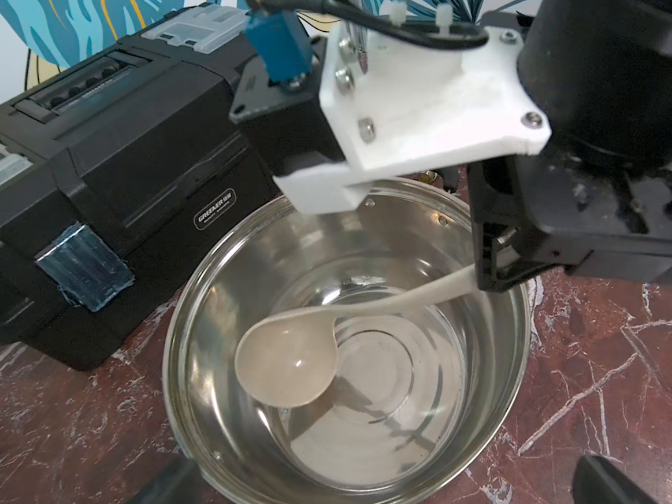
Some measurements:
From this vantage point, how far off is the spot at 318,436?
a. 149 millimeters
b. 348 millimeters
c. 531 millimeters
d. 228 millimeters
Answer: b.
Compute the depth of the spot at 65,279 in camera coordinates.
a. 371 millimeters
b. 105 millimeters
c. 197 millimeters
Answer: a.
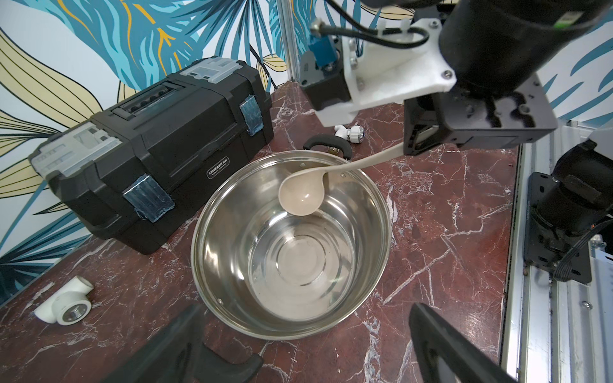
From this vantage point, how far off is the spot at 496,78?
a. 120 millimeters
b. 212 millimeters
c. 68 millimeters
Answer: a.
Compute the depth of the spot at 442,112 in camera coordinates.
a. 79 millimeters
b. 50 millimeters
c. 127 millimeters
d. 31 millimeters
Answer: c.
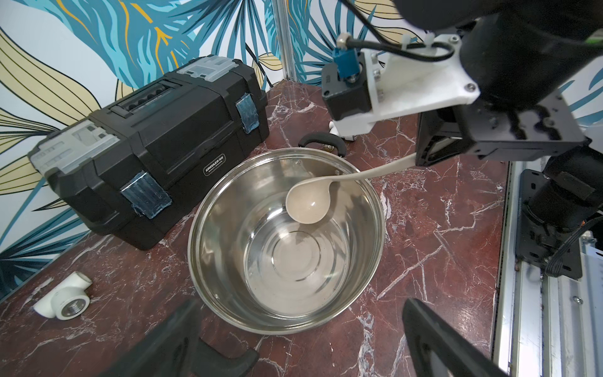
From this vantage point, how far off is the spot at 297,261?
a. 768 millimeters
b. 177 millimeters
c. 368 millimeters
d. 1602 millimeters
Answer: c.
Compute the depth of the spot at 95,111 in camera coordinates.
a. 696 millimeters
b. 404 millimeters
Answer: b.
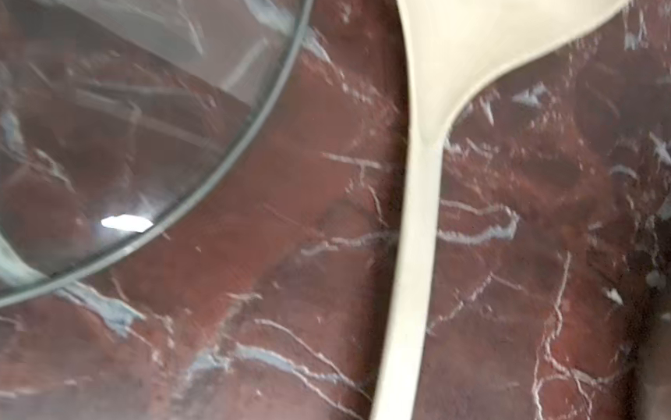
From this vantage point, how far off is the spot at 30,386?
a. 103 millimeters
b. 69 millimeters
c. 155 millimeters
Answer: c.
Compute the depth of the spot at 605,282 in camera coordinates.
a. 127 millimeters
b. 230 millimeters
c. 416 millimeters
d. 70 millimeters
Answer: b.
